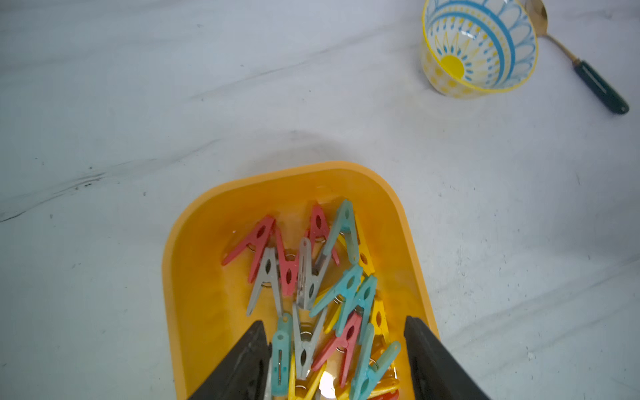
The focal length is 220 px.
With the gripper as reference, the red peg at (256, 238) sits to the left.
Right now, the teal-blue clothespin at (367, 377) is 12.3 cm from the gripper tips.
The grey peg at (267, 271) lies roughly 10.5 cm from the fingertips.
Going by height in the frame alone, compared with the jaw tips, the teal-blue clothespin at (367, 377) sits lower.
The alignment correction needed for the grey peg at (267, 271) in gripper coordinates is 5.1 cm to the left and 4.6 cm down.
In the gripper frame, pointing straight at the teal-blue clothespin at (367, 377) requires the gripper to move down.
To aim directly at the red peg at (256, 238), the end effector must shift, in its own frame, down.
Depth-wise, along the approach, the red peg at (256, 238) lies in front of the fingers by 9.2 cm.
